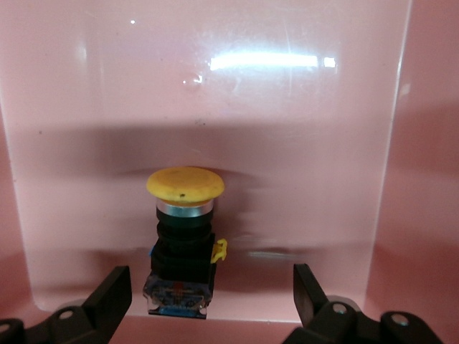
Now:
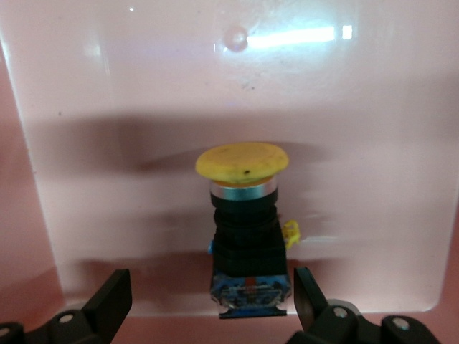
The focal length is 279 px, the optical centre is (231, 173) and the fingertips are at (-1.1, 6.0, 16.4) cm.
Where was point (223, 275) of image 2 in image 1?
[156, 276]
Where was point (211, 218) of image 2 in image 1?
[155, 228]
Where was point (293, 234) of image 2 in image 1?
[221, 251]
